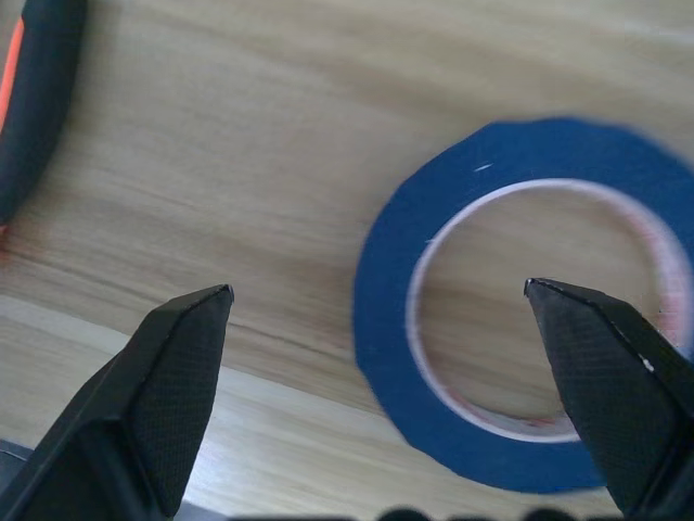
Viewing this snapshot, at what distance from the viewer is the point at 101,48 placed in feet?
0.484

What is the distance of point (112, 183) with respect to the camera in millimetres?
151

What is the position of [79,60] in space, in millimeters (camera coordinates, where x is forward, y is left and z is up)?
(148, 92, 70)

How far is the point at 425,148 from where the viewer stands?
14.6 cm

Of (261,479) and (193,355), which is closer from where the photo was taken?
(193,355)

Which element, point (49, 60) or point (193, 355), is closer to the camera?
point (193, 355)

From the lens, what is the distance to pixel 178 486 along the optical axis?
7.1cm

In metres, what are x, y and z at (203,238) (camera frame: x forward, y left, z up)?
(0.153, 0.050, 0.007)

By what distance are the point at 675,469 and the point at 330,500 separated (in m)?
0.122

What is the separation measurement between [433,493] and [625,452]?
0.096 meters

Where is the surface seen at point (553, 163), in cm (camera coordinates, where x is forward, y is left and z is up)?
(13.5, -6.7, 3.0)

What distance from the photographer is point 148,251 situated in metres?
0.153

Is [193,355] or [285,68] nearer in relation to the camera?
[193,355]

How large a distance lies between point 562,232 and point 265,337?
0.110 m

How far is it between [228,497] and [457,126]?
6.24 inches

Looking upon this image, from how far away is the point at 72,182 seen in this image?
0.150 meters

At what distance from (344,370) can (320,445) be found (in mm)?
29

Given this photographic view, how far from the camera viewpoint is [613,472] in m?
0.074

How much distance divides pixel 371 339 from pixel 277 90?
0.301ft

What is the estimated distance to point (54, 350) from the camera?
156 mm

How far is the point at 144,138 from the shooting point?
0.149 metres
